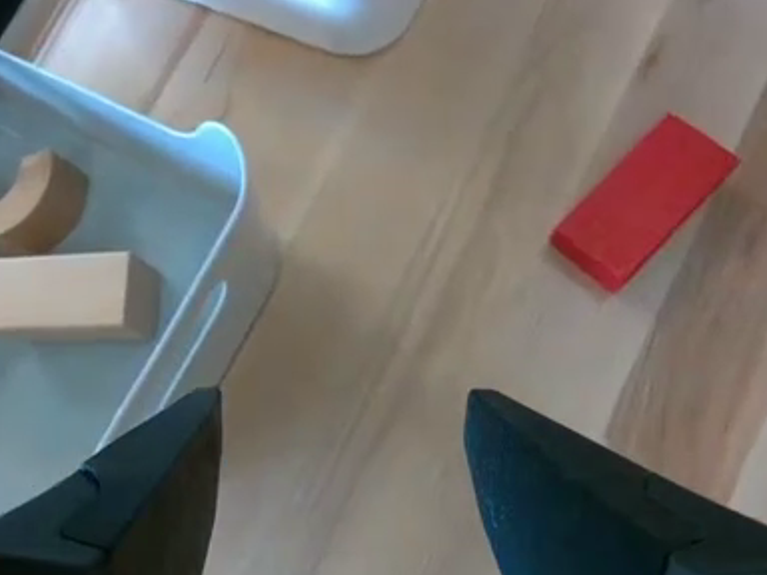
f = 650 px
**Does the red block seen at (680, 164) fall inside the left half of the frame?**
no

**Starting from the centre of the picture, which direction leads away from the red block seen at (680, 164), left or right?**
left

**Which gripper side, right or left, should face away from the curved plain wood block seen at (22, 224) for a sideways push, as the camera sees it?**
right

